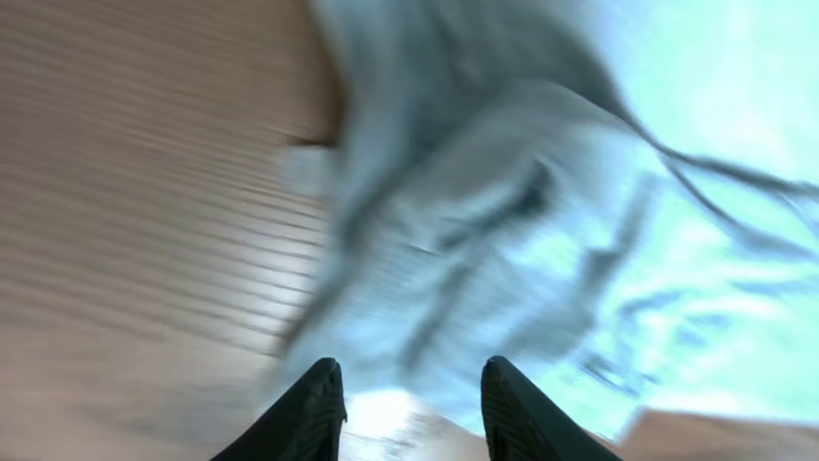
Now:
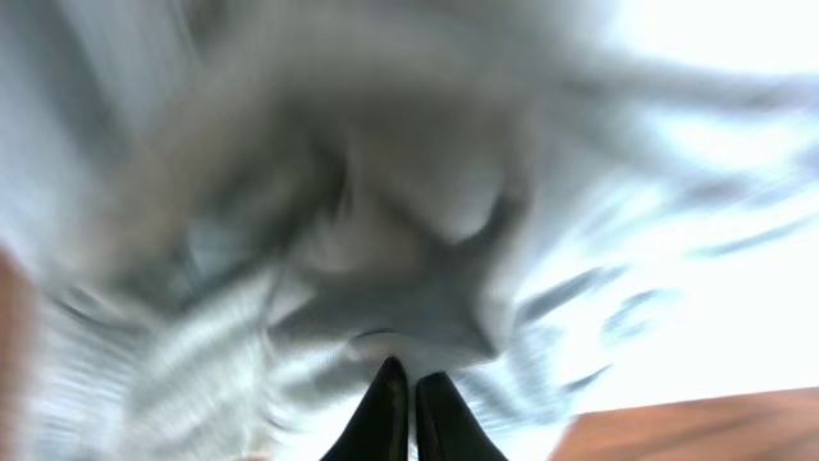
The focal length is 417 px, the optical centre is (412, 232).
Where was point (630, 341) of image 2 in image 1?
[695, 350]
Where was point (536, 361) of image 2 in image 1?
[623, 351]
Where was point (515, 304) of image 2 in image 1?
[617, 299]
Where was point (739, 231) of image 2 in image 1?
[788, 274]
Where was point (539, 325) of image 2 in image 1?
[630, 321]
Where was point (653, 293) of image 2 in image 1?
[717, 313]
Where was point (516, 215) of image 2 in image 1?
[630, 231]
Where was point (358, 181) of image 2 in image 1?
[533, 186]
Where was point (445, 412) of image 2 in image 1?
on the gripper
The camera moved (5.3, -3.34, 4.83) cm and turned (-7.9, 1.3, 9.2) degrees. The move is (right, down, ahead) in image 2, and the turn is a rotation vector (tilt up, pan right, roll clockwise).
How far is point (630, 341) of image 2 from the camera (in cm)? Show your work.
In image 1: (695, 350)
Lens distortion: small
With the camera's turn undone = (695, 350) rotated by (7.9, -1.3, -9.2) degrees = (686, 245)
Shift in y = 245 − 341 = -96 px
Pixels from centre = 245 − 232 = 13 px
Depth = (focal length × move down − pixels from centre × move ahead) ÷ shift = (417 × (-3.34) − 13 × 4.83) ÷ (-96) = (-1392.78 − 62.79) ÷ (-96) = -1455.57 ÷ (-96) = 15.2 cm
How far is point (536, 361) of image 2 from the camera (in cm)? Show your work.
In image 1: (623, 351)
Lens distortion: small
With the camera's turn undone = (623, 351) rotated by (7.9, -1.3, -9.2) degrees = (618, 257)
Shift in y = 257 − 361 = -104 px
Pixels from centre = 257 − 232 = 25 px
Depth = (focal length × move down − pixels from centre × move ahead) ÷ shift = (417 × (-3.34) − 25 × 4.83) ÷ (-104) = (-1392.78 − 120.75) ÷ (-104) = -1513.53 ÷ (-104) = 14.6 cm
